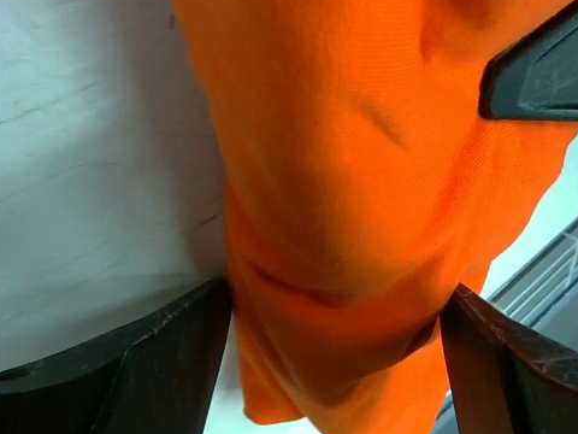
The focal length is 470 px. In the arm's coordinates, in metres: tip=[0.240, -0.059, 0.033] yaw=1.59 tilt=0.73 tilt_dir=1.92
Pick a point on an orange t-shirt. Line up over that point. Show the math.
Orange t-shirt: at (340, 56)
Spot straight below the gripper: (331, 291)
Error right in the picture ≈ -0.013 m
Error up in the picture ≈ 0.081 m
Picture right, in the arm's axes = (cos(yaw), sin(yaw)) = (cos(1.59), sin(1.59)) = (-0.019, 1.000)
Picture up, in the arm's axes = (-sin(yaw), cos(yaw)) = (-1.000, -0.019)
Move = error right * picture right + error up * picture up = -0.013 * (-0.019, 1.000) + 0.081 * (-1.000, -0.019) = (-0.081, -0.015) m
Target = tip + move = (0.240, -0.059) + (-0.081, -0.015) = (0.159, -0.074) m
Distance to move = sqrt((-0.081)^2 + (-0.015)^2) = 0.082 m
Lined up already (within 0.02 m)? 0.082 >= 0.02, so no
